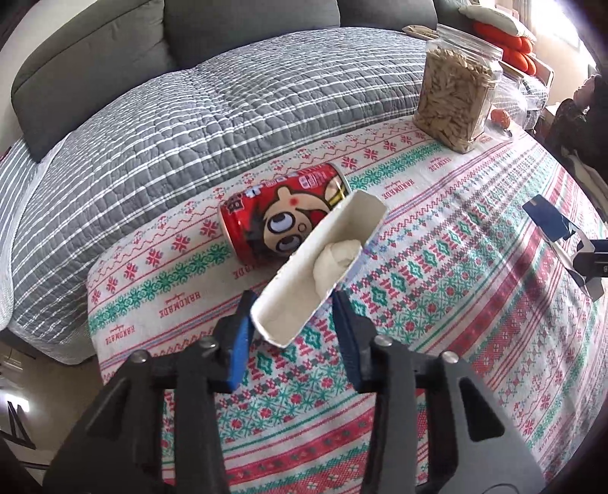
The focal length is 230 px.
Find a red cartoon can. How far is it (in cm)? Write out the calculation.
Location: (285, 217)
Endpoints: (229, 240), (348, 186)
Size in the image = sqrt((348 - 229)^2 + (240 - 186)^2) = 131 px
Actual size: about 8.2 cm
Depth = focal length * actual size / size in the image = 230 * 8.2 / 131 = 14.4 cm
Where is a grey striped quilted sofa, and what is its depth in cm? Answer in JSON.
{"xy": [190, 114], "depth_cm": 23.6}
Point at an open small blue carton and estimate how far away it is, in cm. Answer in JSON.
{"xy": [285, 307], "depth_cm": 12.3}
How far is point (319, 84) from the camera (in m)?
0.242
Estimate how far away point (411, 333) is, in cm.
13.2
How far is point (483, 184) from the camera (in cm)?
18.6
